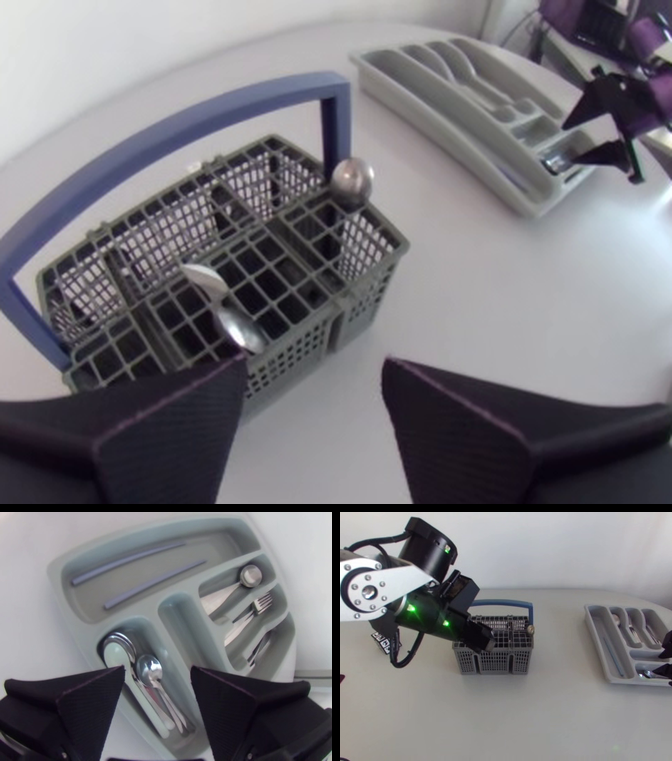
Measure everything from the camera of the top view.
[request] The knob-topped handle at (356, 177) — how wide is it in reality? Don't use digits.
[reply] Three centimetres.
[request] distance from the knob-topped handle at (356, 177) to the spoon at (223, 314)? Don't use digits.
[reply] Twelve centimetres.
